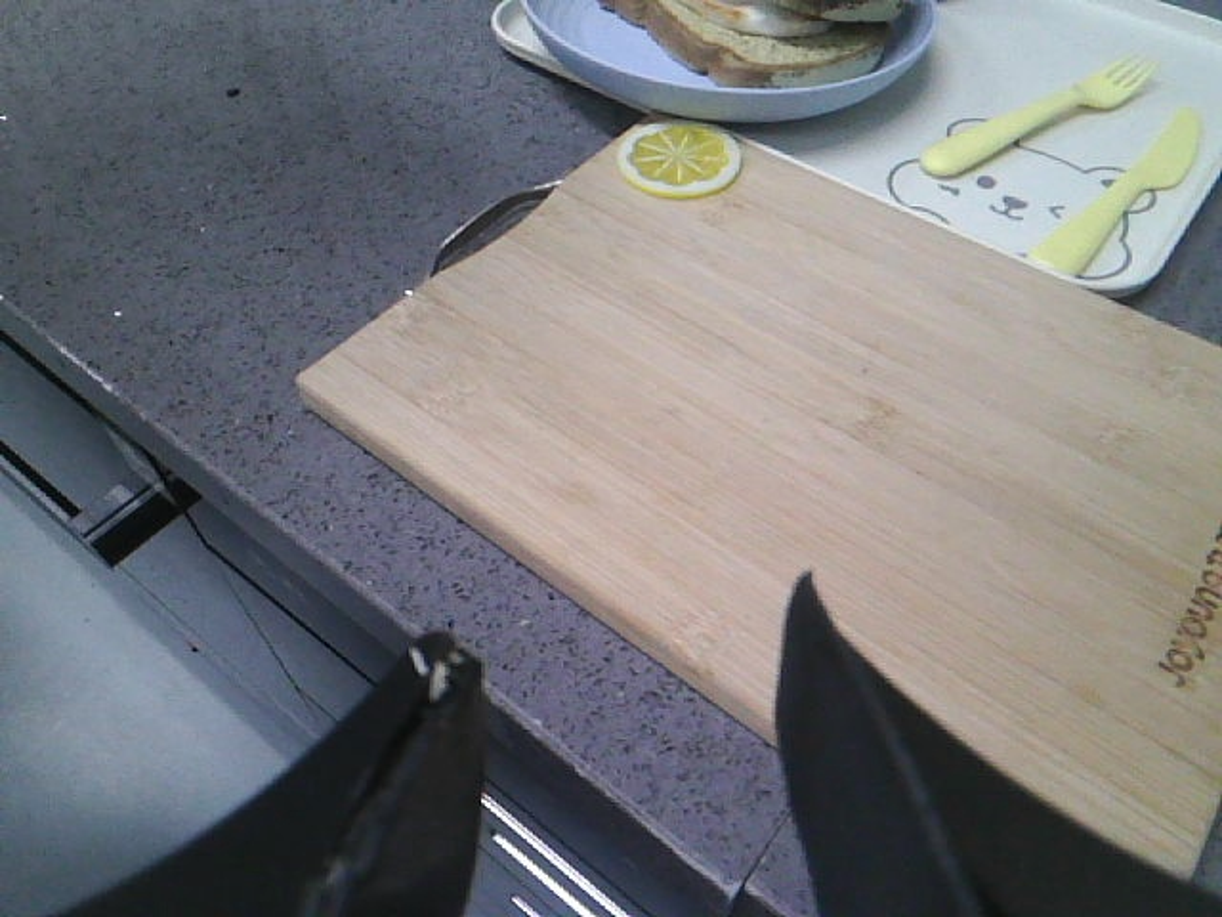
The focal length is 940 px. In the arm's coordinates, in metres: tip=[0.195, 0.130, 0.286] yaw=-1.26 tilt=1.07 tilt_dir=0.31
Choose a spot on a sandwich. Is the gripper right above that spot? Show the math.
Sandwich: at (749, 42)
Going straight down, the gripper lands: below the picture
Offset right in the picture: about 0.068 m
Offset up in the picture: about 0.414 m
Picture right, in the arm's axes = (cos(yaw), sin(yaw)) = (cos(-1.26), sin(-1.26)) = (0.306, -0.952)
Picture up, in the arm's axes = (-sin(yaw), cos(yaw)) = (0.952, 0.306)
Move = offset right * picture right + offset up * picture up = 0.068 * (0.306, -0.952) + 0.414 * (0.952, 0.306) = (0.415, 0.062) m
Target = tip + move = (0.195, 0.130) + (0.415, 0.062) = (0.610, 0.192) m
Distance to move = sqrt(0.415^2 + 0.062^2) = 0.420 m
Lined up (within 0.02 m)? 0.420 >= 0.02, so no
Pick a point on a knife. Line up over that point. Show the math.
Knife: at (1072, 247)
Going straight down, the gripper lands: below the picture
Offset right in the picture: about 0.200 m
Offset up in the picture: about 0.286 m
Picture right, in the arm's axes = (cos(yaw), sin(yaw)) = (cos(-1.26), sin(-1.26)) = (0.306, -0.952)
Picture up, in the arm's axes = (-sin(yaw), cos(yaw)) = (0.952, 0.306)
Move = offset right * picture right + offset up * picture up = 0.200 * (0.306, -0.952) + 0.286 * (0.952, 0.306) = (0.333, -0.103) m
Target = tip + move = (0.195, 0.130) + (0.333, -0.103) = (0.528, 0.027) m
Distance to move = sqrt(0.333^2 + (-0.103)^2) = 0.349 m
Lined up before moving (within 0.02 m)? 0.349 >= 0.02, so no
